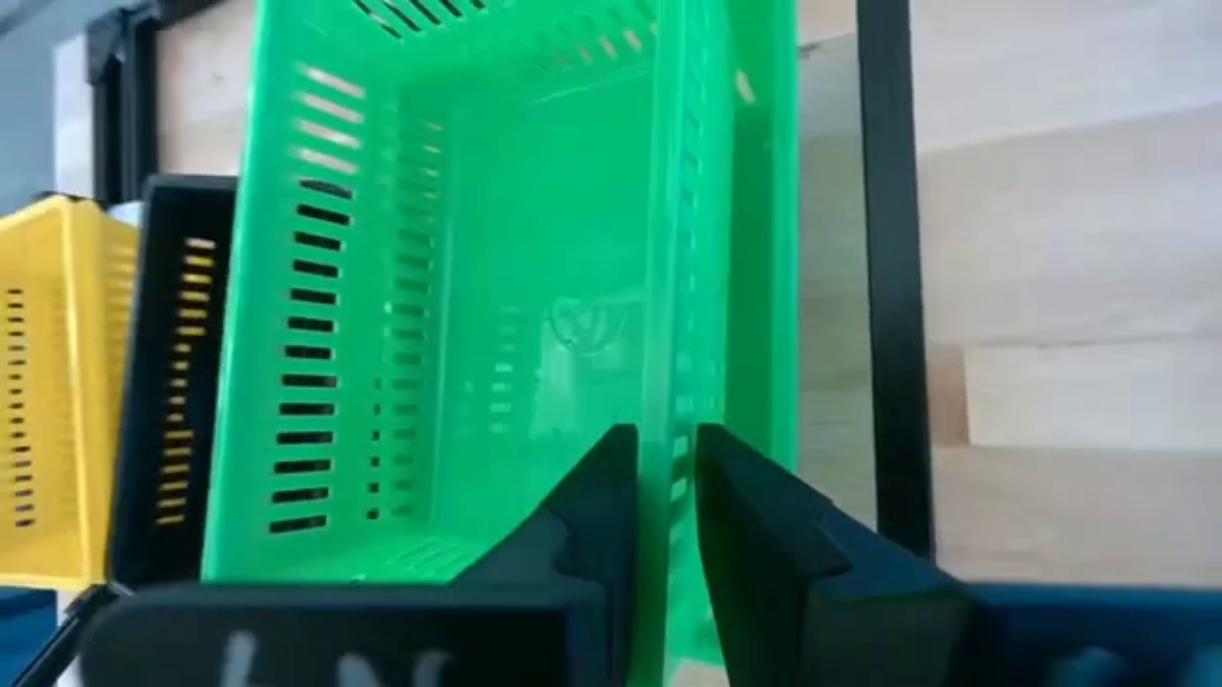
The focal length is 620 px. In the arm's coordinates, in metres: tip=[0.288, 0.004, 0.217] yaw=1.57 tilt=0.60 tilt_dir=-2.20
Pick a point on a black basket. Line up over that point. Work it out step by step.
Black basket: at (163, 466)
Going straight down, the gripper lands at: (853, 367)
Offset right in the image ≈ -0.221 m
Offset up in the image ≈ -0.033 m
Image right, in the arm's axes = (cos(yaw), sin(yaw)) = (cos(1.57), sin(1.57)) = (0.001, 1.000)
Image up, in the arm's axes = (-sin(yaw), cos(yaw)) = (-1.000, 0.001)
Move = offset right × image right + offset up × image up = -0.221 × (0.001, 1.000) + (-0.033) × (-1.000, 0.001) = (0.033, -0.221) m
New position = tip + move = (0.288, 0.004) + (0.033, -0.221) = (0.321, -0.217) m
Length of the move = √(0.033² + (-0.221)²) = 0.223 m
Already lined up (within 0.02 m)? 0.223 ≥ 0.02, so no
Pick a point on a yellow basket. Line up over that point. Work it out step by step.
Yellow basket: at (62, 445)
Going straight down, the gripper lands at: (853, 367)
Offset right in the image ≈ -0.347 m
Offset up in the image ≈ -0.039 m
Image right, in the arm's axes = (cos(yaw), sin(yaw)) = (cos(1.57), sin(1.57)) = (0.001, 1.000)
Image up, in the arm's axes = (-sin(yaw), cos(yaw)) = (-1.000, 0.001)
Move = offset right × image right + offset up × image up = -0.347 × (0.001, 1.000) + (-0.039) × (-1.000, 0.001) = (0.039, -0.347) m
New position = tip + move = (0.288, 0.004) + (0.039, -0.347) = (0.327, -0.343) m
Length of the move = √(0.039² + (-0.347)²) = 0.349 m
Already lined up (within 0.02 m)? 0.349 ≥ 0.02, so no
